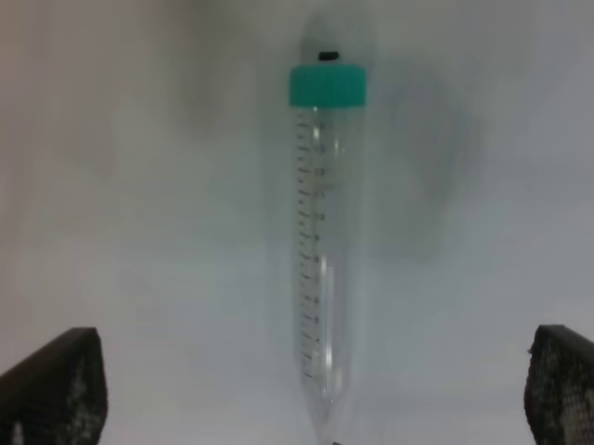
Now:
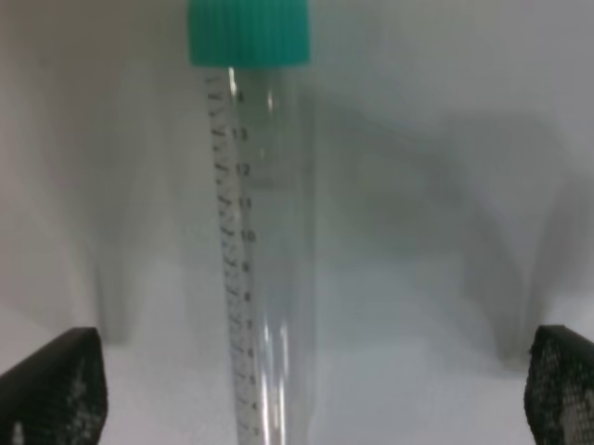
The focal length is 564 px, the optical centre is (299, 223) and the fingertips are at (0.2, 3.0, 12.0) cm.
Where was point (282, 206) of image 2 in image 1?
[345, 197]
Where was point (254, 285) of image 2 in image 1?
[322, 251]
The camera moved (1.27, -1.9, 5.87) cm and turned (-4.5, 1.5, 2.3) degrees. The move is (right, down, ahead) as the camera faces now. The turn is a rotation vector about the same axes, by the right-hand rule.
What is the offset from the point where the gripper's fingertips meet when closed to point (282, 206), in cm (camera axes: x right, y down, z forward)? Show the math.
Same point in image 1: (345, 197)
Lens distortion: small
Without the rotation = (345, 197) rotated by (4.5, -1.5, -2.3) degrees = (328, 151)
Parallax in y = 151 - 206 = -55 px
Pixels from centre = 151 - 223 = -72 px
Depth = (focal length · move down - pixels from centre · move ahead) / parallax = (564 · (-1.9) - (-72) · 5.87) / (-55) = (-1071.6 - (-422.64)) / (-55) = -648.96 / (-55) = 11.8 cm
Right of the camera = (x - centre x) · depth / focal length = (282 - 299) · 11.8 / 564 = -0.4 cm
Down from the camera = (y - centre y) · depth / focal length = (206 - 223) · 11.8 / 564 = -0.4 cm
From the fingertips = (right, down, depth) - fingertips = (-0.4, -0.4, 11.8) - (0.2, 3.0, 12.0) = (-0.6, -3.4, -0.2) cm
Between the fingers? no
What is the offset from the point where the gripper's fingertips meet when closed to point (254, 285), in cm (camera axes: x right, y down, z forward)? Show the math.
Same point in image 1: (322, 251)
Lens distortion: small
Without the rotation = (322, 251) rotated by (4.5, -1.5, -2.3) degrees = (307, 206)
Parallax in y = 206 - 285 = -79 px
Pixels from centre = 206 - 223 = -17 px
Depth = (focal length · move down - pixels from centre · move ahead) / parallax = (564 · (-1.9) - (-17) · 5.87) / (-79) = (-1071.6 - (-99.79)) / (-79) = -971.81 / (-79) = 12.3 cm
Right of the camera = (x - centre x) · depth / focal length = (254 - 299) · 12.3 / 564 = -1.0 cm
Down from the camera = (y - centre y) · depth / focal length = (285 - 223) · 12.3 / 564 = 1.4 cm
From the fingertips = (right, down, depth) - fingertips = (-1.0, 1.4, 12.3) - (0.2, 3.0, 12.0) = (-1.2, -1.6, 0.3) cm
Between the fingers? maybe
